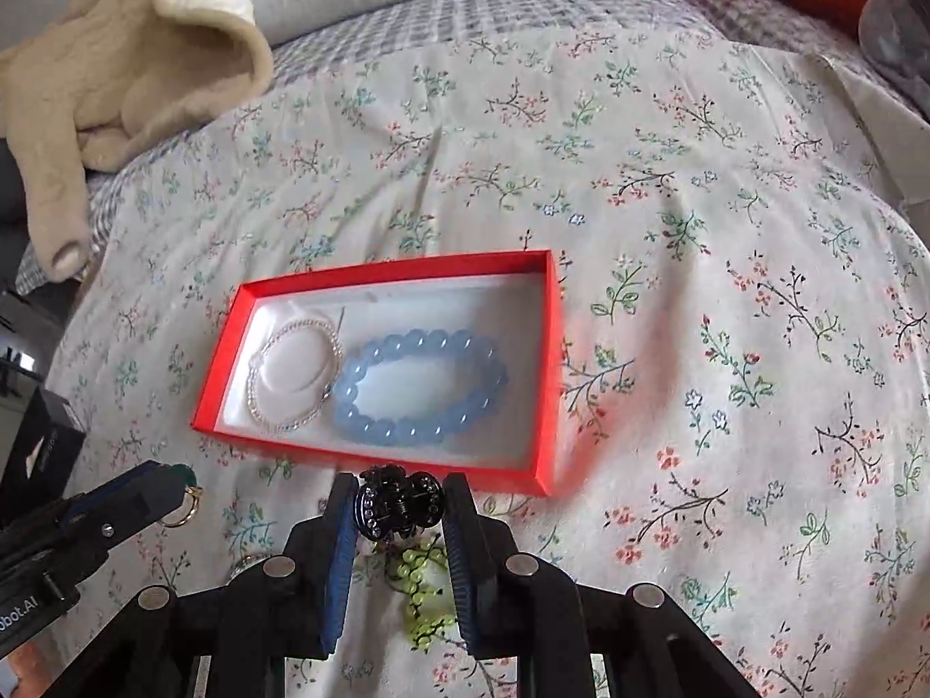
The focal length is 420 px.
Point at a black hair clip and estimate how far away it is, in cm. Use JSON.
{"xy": [394, 502], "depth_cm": 11.8}
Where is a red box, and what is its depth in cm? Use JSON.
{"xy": [531, 477], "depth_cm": 13.4}
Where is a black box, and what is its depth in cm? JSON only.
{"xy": [52, 434], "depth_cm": 32.5}
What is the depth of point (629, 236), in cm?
21.1
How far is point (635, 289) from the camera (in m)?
0.199
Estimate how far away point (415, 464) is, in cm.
15.4
